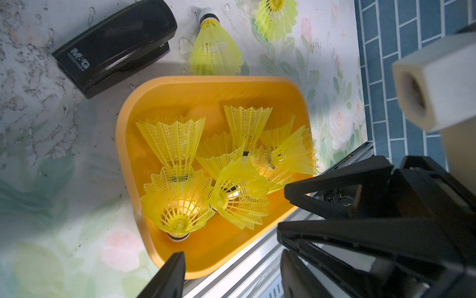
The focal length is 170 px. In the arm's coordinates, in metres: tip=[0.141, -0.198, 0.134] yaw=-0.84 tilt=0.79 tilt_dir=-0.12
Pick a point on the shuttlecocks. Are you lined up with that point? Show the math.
Shuttlecocks: at (177, 213)
Where the gripper would land if lowered vertically: (183, 217)
Error right in the picture ~ -0.006 m
Error up in the picture ~ 0.004 m
Picture right, in the arm's axes = (cos(yaw), sin(yaw)) = (cos(-0.84), sin(-0.84)) = (0.667, -0.745)
Picture up, in the arm's axes = (-sin(yaw), cos(yaw)) = (0.745, 0.667)
Move = error right * picture right + error up * picture up = -0.006 * (0.667, -0.745) + 0.004 * (0.745, 0.667) = (-0.001, 0.007) m
Target = tip + move = (0.141, -0.198) + (-0.001, 0.007) = (0.140, -0.191) m
Distance to move = sqrt((-0.001)**2 + 0.007**2) = 0.007 m
Lined up (within 0.02 m)? 0.007 < 0.02, so yes
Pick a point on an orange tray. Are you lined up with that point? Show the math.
Orange tray: at (205, 82)
Where the gripper would land if lowered vertically: (183, 217)
Error right in the picture ~ 0.013 m
Error up in the picture ~ 0.116 m
Picture right, in the arm's axes = (cos(yaw), sin(yaw)) = (cos(-0.84), sin(-0.84)) = (0.667, -0.745)
Picture up, in the arm's axes = (-sin(yaw), cos(yaw)) = (0.745, 0.667)
Move = error right * picture right + error up * picture up = 0.013 * (0.667, -0.745) + 0.116 * (0.745, 0.667) = (0.095, 0.068) m
Target = tip + move = (0.141, -0.198) + (0.095, 0.068) = (0.236, -0.130) m
Distance to move = sqrt(0.095**2 + 0.068**2) = 0.117 m
Lined up (within 0.02 m)? 0.117 >= 0.02, so no
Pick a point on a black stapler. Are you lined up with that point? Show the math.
Black stapler: at (116, 43)
Where the gripper would land if lowered vertically: (183, 217)
Error right in the picture ~ -0.053 m
Error up in the picture ~ 0.140 m
Picture right, in the arm's axes = (cos(yaw), sin(yaw)) = (cos(-0.84), sin(-0.84)) = (0.667, -0.745)
Picture up, in the arm's axes = (-sin(yaw), cos(yaw)) = (0.745, 0.667)
Move = error right * picture right + error up * picture up = -0.053 * (0.667, -0.745) + 0.140 * (0.745, 0.667) = (0.069, 0.133) m
Target = tip + move = (0.141, -0.198) + (0.069, 0.133) = (0.210, -0.065) m
Distance to move = sqrt(0.069**2 + 0.133**2) = 0.150 m
Lined up (within 0.02 m)? 0.150 >= 0.02, so no
